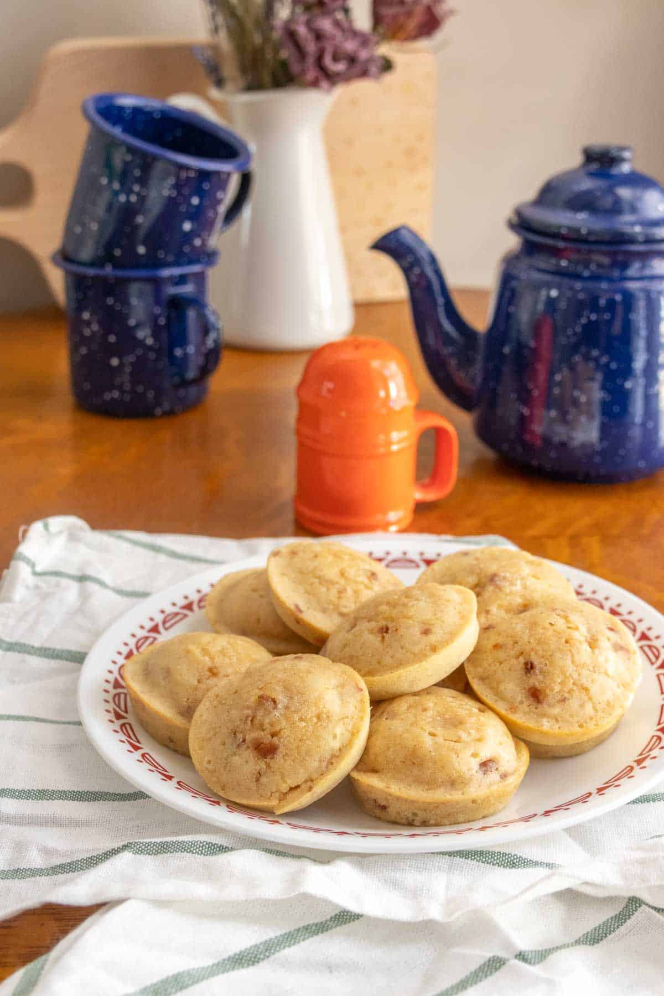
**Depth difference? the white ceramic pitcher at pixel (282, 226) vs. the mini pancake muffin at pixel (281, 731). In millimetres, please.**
381

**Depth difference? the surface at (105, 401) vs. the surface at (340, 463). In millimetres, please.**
127

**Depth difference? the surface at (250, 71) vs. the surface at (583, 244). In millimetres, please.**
159

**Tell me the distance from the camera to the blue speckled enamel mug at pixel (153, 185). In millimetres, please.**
824

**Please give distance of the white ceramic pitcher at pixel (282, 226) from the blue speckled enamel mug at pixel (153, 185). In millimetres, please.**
141

